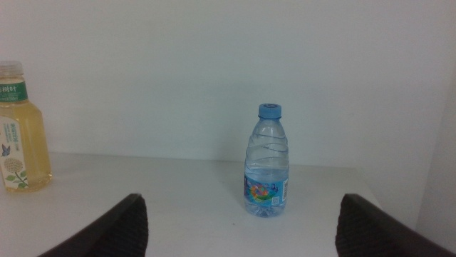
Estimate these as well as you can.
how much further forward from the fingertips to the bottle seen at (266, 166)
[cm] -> Roughly 31.2cm.
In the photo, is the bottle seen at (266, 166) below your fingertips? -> No.
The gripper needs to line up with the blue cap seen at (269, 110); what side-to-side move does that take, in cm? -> Estimate: 4.9cm to the right.
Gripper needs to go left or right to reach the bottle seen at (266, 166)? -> Right, no doubt.
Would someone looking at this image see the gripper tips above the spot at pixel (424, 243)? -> Yes.
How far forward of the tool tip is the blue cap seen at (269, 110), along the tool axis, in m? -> Something like 0.320m.
